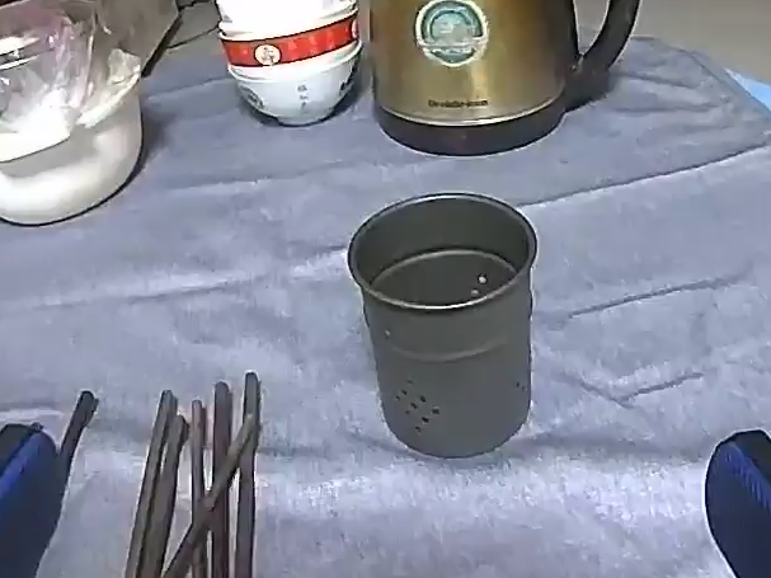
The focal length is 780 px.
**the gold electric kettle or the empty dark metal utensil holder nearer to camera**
The empty dark metal utensil holder

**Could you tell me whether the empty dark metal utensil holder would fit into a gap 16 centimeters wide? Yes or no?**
Yes

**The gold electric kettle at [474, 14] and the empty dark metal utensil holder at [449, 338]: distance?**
29.3 centimeters

